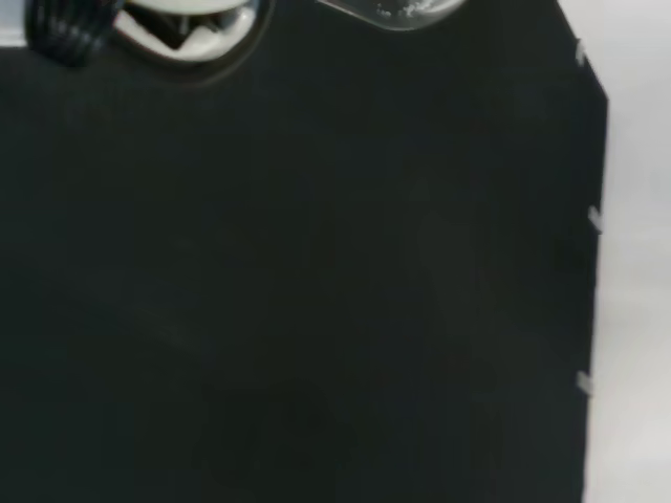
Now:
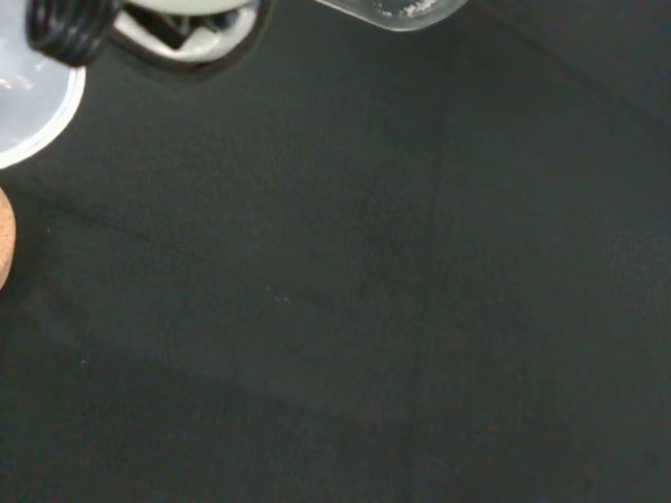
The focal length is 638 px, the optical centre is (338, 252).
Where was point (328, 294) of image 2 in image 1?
[224, 245]
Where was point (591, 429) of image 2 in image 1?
[405, 424]
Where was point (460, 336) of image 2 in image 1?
[326, 317]
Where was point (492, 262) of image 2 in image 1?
[370, 257]
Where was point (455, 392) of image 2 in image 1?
[308, 365]
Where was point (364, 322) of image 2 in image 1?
[249, 280]
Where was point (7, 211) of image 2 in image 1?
out of view
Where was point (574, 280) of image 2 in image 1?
[428, 292]
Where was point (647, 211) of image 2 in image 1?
[499, 249]
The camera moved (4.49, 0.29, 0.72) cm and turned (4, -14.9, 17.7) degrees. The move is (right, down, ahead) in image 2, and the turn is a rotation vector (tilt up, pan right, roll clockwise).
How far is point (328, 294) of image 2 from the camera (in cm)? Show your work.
Same point in image 1: (224, 245)
Lens distortion: small
Without the rotation = (224, 245) rotated by (-4, 14.9, -17.7) degrees = (399, 298)
Disparity in x = 399 - 328 = 71 px
Pixels from centre = 399 - 338 = 61 px
Depth = (focal length · move right - pixels from centre · move ahead) / disparity = (638 · 4.49 - 61 · 0.72) / 71 = (2864.62 - 43.92) / 71 = 2820.7 / 71 = 39.7 cm
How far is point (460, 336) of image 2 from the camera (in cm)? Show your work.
Same point in image 1: (326, 317)
Lens distortion: small
Without the rotation = (326, 317) rotated by (-4, 14.9, -17.7) degrees = (522, 339)
Disparity in x = 522 - 460 = 62 px
Pixels from centre = 522 - 338 = 184 px
Depth = (focal length · move right - pixels from centre · move ahead) / disparity = (638 · 4.49 - 184 · 0.72) / 62 = (2864.62 - 132.48) / 62 = 2732.14 / 62 = 44.1 cm
